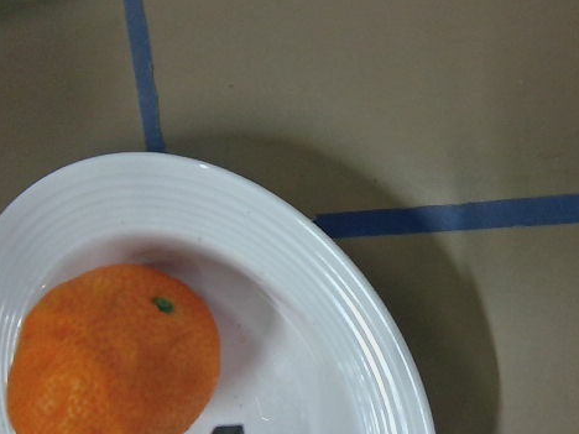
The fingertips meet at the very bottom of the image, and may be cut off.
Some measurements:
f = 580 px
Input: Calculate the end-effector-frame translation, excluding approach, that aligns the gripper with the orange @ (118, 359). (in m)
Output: 0.093 left and 0.013 up
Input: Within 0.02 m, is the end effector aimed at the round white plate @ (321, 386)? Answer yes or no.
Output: no
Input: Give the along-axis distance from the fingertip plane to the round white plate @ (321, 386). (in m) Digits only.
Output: 0.060
